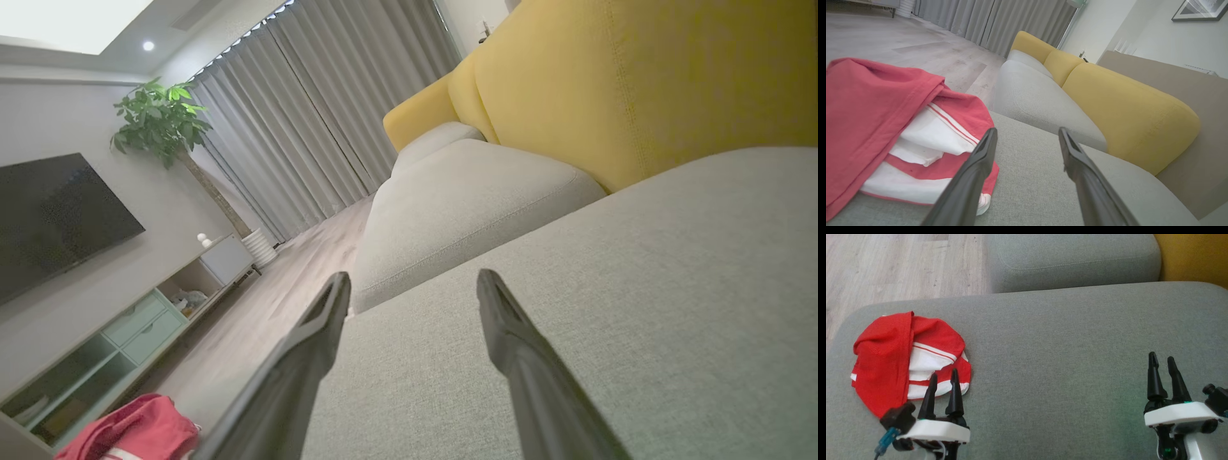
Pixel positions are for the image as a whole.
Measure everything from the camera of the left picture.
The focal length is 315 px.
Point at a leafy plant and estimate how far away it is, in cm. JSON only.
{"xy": [159, 118], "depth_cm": 270.1}
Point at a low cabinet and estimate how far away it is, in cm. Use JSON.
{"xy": [128, 332], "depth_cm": 180.9}
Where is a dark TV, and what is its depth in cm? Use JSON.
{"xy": [58, 216], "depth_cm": 191.2}
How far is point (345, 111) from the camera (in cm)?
340.4
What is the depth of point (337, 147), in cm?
356.9
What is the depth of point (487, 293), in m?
0.10
